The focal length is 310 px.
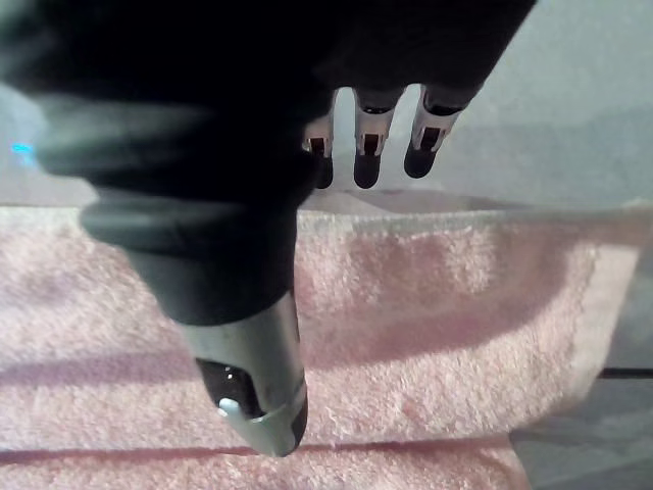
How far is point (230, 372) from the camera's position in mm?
69

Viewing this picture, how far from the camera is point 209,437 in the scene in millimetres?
158

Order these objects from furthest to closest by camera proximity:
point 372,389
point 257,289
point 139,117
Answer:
point 372,389
point 257,289
point 139,117

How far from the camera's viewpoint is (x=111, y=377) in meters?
0.14

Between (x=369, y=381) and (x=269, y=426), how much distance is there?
0.250 feet

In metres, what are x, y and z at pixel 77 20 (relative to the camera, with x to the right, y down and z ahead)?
(-0.029, -0.028, 0.036)

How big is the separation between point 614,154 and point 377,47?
8.57 inches

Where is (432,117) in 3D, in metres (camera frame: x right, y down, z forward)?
(0.043, -0.051, 0.115)

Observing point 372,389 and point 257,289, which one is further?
point 372,389

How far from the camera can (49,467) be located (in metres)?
0.16

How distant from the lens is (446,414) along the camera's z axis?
0.481ft

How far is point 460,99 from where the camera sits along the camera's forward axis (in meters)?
0.10

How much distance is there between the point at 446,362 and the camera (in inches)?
5.67

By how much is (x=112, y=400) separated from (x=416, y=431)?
14.8cm

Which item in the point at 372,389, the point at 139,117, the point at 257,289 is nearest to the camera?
the point at 139,117

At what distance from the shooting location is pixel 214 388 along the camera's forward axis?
2.82 inches

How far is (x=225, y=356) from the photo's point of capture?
0.07 m

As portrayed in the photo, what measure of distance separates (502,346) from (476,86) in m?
0.12

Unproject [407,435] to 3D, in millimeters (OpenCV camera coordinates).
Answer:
(44, 89, 151)

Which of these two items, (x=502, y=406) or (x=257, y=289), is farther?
(x=502, y=406)

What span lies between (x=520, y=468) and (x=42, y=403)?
0.847 feet

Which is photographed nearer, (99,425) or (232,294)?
(232,294)
